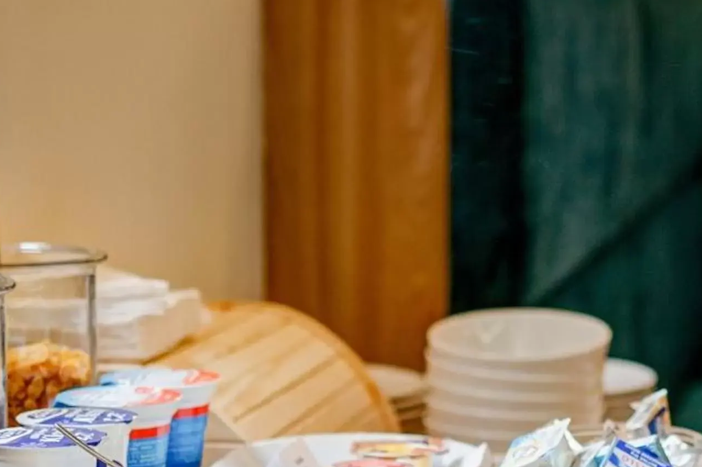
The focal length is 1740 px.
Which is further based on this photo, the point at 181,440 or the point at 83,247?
the point at 83,247

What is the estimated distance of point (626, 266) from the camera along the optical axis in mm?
2919

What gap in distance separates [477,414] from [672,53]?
5.24 ft

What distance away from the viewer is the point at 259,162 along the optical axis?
2418mm

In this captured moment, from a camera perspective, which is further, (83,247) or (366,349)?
(366,349)

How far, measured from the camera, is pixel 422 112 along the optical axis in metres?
2.37

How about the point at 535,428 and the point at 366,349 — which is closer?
the point at 535,428

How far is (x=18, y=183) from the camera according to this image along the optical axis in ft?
5.68

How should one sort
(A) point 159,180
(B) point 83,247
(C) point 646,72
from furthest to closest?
(C) point 646,72
(A) point 159,180
(B) point 83,247

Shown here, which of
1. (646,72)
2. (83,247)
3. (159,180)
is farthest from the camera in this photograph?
(646,72)

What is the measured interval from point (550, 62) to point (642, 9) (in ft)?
2.06

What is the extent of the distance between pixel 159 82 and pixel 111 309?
0.56m

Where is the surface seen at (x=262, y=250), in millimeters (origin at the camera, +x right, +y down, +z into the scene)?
(-125, 24, 2465)

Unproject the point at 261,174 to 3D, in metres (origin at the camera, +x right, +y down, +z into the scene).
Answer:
(-0.12, -0.08, 2.43)

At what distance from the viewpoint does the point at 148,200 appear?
2.01 m

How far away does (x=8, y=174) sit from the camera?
1718 millimetres

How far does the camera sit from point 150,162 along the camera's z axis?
79.4 inches

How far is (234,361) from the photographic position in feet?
5.23

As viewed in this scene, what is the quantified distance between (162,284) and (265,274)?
0.88m

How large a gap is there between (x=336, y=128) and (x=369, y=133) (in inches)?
1.8

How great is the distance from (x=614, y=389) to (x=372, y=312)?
567mm

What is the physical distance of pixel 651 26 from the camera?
9.91ft

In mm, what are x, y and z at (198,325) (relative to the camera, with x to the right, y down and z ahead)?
(-147, 89, 1679)
